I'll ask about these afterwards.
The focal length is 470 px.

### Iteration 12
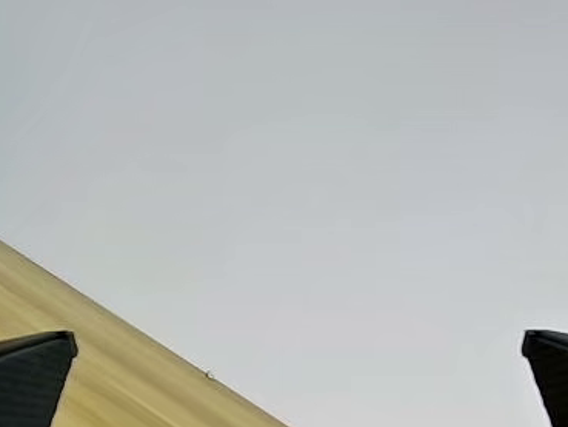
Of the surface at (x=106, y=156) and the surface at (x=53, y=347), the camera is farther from the surface at (x=106, y=156).
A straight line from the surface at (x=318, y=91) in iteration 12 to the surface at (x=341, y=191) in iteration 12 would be 164 millimetres long.
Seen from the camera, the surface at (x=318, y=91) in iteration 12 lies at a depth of 790 millimetres.

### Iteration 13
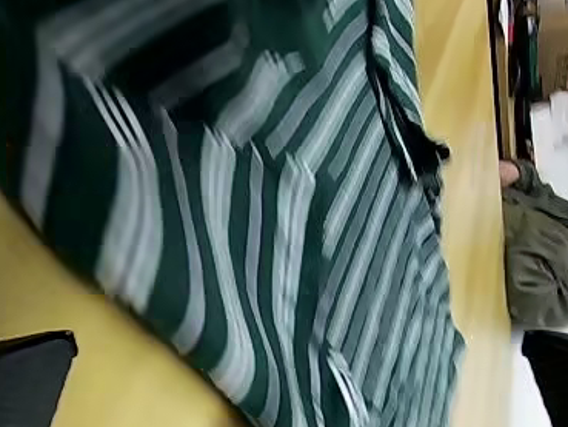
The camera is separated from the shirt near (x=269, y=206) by 190 millimetres.
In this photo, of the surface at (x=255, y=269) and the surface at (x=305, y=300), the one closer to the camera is the surface at (x=255, y=269).
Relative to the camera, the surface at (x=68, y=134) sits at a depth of 121 millimetres.
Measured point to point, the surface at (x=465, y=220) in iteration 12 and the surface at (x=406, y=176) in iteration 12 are 113 millimetres apart.
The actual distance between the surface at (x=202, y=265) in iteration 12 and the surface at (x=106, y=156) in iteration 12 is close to 272 millimetres.
